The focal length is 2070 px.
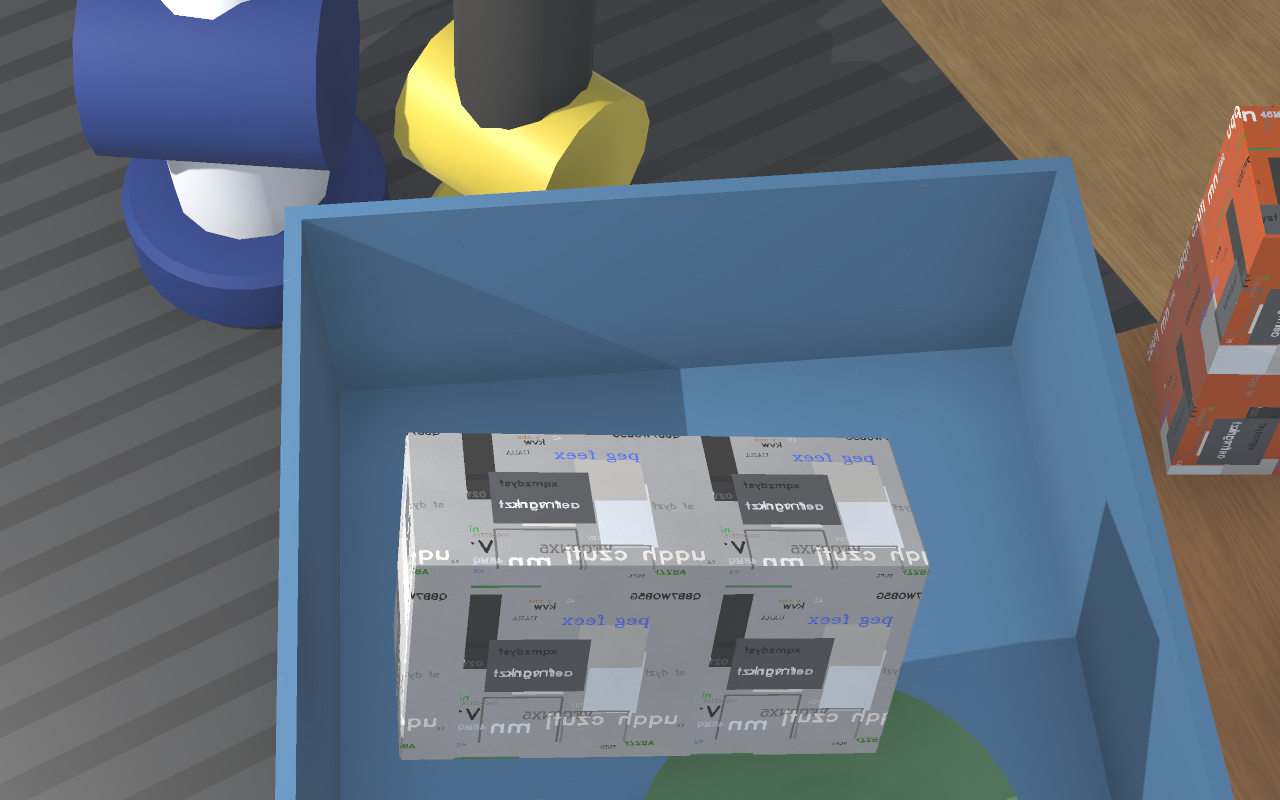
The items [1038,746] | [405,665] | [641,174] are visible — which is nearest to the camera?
[405,665]

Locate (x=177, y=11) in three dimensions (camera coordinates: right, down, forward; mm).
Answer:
(-177, -149, 792)

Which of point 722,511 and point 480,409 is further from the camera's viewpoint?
point 480,409

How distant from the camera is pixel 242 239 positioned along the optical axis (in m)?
0.880

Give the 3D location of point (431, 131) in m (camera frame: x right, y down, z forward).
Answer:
(-0.082, -0.106, 0.816)

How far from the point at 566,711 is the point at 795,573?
93mm

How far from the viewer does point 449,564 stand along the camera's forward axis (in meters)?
0.641

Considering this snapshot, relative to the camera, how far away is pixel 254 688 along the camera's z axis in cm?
80.3

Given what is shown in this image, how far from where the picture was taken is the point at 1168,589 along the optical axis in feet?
2.266

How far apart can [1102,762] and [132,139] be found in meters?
0.446

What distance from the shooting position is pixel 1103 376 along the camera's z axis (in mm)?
744

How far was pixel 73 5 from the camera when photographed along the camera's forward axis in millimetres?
1003

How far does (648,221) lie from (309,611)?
20.0cm

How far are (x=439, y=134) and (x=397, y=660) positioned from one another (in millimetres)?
218

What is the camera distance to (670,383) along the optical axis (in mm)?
877

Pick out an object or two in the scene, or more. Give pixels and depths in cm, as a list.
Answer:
- box (650, 595): 66.0 cm

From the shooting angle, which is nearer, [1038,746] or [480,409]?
[1038,746]

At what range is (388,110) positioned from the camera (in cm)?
96.6
